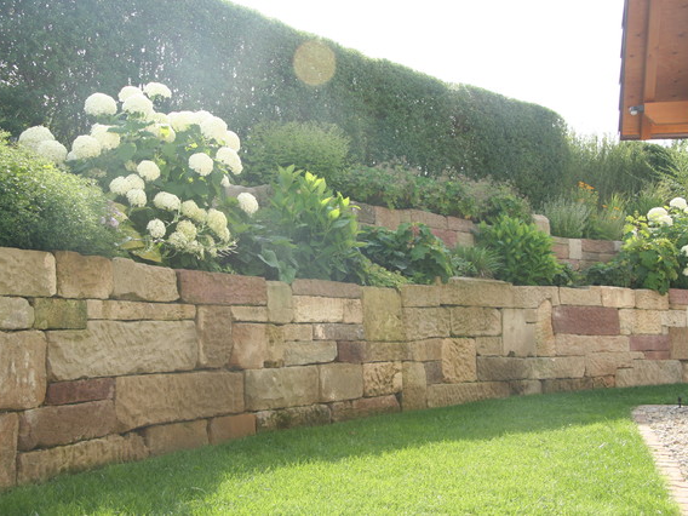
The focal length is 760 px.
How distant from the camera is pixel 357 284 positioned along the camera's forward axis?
22.4 ft

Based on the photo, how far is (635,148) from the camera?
1448cm

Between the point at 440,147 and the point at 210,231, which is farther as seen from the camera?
the point at 440,147

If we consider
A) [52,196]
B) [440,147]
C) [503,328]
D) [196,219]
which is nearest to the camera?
[52,196]

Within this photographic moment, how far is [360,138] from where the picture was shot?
10.9 meters

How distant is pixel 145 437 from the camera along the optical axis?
4716mm

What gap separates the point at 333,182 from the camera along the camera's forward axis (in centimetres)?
867

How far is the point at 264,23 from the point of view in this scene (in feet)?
32.0

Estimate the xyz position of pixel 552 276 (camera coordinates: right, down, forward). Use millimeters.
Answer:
(2510, 225, 9183)

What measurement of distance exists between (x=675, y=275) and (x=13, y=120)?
314 inches

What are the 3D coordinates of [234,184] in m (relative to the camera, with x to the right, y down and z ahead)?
(-1.15, -0.77, 7.96)

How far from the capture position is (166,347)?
485 cm

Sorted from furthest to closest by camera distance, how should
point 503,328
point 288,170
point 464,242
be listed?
point 464,242, point 503,328, point 288,170

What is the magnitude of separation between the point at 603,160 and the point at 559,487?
1130cm

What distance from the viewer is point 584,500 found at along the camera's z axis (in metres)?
3.94

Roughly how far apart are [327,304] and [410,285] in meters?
1.16

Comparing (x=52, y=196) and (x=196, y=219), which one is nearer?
(x=52, y=196)

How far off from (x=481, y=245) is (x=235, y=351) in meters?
5.19

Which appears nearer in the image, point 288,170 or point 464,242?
point 288,170

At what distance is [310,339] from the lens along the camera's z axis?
6066 millimetres

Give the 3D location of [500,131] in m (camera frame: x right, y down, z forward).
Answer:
(2.70, -2.18, 13.12)

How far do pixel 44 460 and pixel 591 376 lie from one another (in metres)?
6.79

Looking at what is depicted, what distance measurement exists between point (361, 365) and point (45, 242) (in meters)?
3.12
